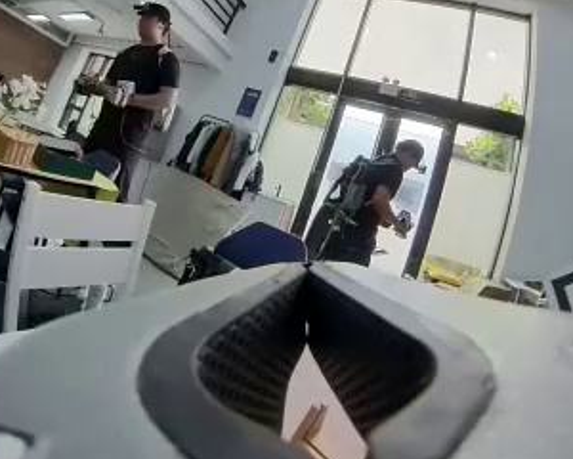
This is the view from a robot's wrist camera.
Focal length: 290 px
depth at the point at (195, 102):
4.250 meters
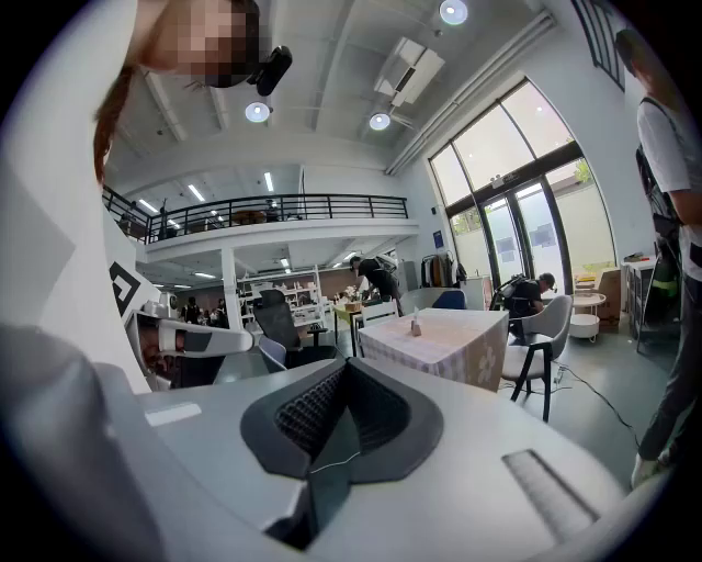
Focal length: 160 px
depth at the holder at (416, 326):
0.824 meters
